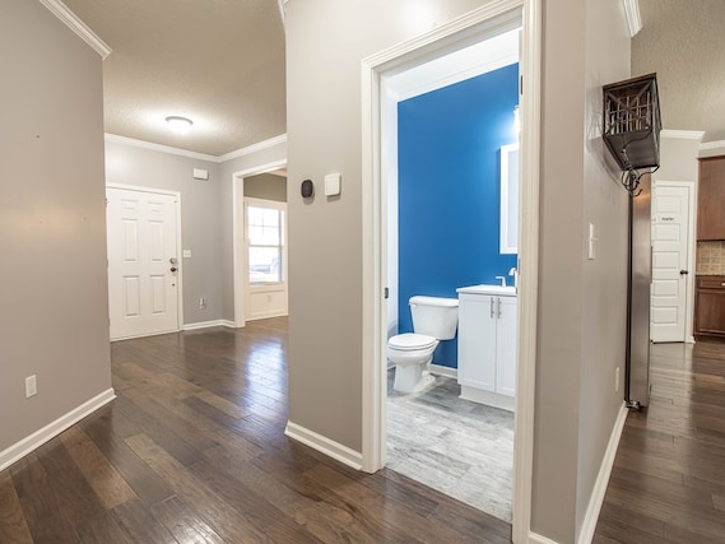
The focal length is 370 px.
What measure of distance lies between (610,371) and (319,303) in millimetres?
1592

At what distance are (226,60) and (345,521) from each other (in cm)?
327

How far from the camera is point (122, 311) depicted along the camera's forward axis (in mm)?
4824

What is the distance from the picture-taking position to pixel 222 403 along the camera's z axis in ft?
9.02

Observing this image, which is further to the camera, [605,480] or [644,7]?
[644,7]

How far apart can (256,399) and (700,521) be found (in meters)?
2.56

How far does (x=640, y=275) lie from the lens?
2.47 m

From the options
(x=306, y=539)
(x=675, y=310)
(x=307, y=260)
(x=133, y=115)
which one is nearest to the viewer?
(x=306, y=539)

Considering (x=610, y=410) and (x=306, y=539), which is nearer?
(x=306, y=539)

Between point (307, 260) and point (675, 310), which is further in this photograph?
point (675, 310)

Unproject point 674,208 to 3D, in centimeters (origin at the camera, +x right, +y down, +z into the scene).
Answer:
(400, -82, 472)

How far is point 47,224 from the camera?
7.48ft

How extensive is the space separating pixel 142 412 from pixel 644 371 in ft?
11.6

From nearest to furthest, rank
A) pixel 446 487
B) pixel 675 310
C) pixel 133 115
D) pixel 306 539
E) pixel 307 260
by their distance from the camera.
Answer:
pixel 306 539 < pixel 446 487 < pixel 307 260 < pixel 133 115 < pixel 675 310

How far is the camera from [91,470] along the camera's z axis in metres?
1.89

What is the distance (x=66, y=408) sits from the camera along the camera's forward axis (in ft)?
7.90

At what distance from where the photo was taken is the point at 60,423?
233 centimetres

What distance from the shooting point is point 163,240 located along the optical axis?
5.20 meters

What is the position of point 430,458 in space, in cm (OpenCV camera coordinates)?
(36, 99, 198)

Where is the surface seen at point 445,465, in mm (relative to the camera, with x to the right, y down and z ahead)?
(426, 996, 1906)

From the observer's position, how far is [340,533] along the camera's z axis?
56.7 inches

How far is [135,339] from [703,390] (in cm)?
603

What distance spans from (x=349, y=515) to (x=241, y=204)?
16.2ft
